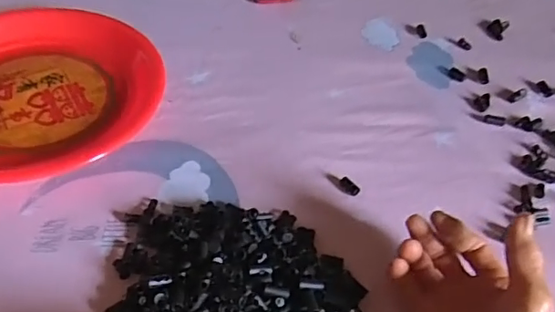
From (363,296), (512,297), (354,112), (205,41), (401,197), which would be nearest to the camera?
(512,297)

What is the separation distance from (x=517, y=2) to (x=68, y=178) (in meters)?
0.58

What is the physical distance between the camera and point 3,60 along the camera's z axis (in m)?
0.56

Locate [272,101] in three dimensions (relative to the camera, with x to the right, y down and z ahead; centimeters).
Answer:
(-0.7, -5.4, 55.4)

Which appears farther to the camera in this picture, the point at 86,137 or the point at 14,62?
the point at 14,62

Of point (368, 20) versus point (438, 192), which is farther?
point (368, 20)

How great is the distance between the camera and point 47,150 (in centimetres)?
48.0

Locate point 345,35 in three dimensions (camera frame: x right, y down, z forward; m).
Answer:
(0.077, -0.138, 0.643)

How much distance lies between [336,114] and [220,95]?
0.12 meters

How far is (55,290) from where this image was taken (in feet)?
1.24

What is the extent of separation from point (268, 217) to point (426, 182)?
154 millimetres

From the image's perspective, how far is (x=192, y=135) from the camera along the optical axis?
1.671 feet

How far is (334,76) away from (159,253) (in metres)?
0.29

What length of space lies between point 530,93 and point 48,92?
0.49 m

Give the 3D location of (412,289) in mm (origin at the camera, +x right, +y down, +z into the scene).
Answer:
(98, 99, 394)

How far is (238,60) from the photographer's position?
0.60 metres

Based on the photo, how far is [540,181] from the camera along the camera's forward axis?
0.50 metres

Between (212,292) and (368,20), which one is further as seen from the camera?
(368,20)

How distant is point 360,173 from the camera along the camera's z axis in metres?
0.49

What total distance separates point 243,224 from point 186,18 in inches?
13.30

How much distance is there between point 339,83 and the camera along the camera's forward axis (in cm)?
58.3

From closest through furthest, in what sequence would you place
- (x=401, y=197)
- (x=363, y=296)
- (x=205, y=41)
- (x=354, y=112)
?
(x=363, y=296), (x=401, y=197), (x=354, y=112), (x=205, y=41)

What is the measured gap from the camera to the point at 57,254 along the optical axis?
1.318 feet
